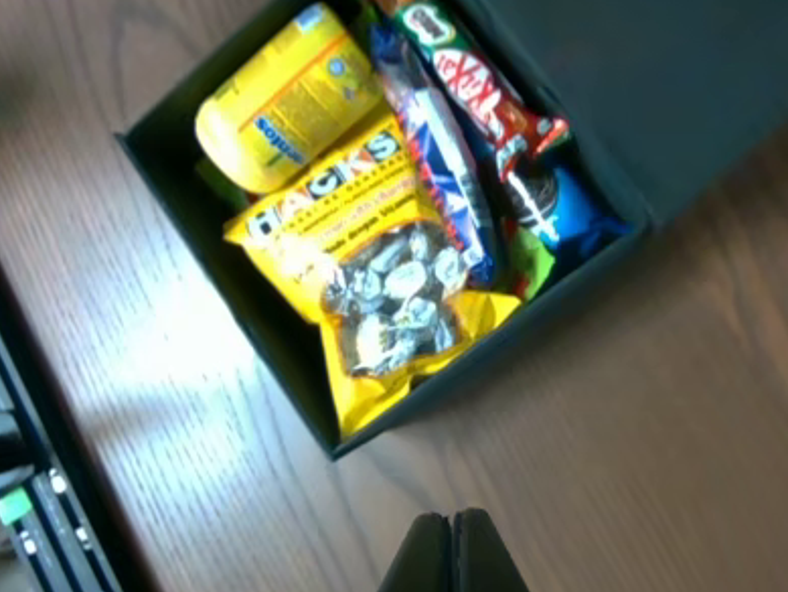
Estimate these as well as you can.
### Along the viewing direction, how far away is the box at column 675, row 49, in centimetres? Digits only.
26.8

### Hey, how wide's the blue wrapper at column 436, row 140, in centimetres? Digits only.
2.3

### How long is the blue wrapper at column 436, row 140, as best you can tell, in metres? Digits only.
0.131

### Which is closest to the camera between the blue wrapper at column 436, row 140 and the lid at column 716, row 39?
lid

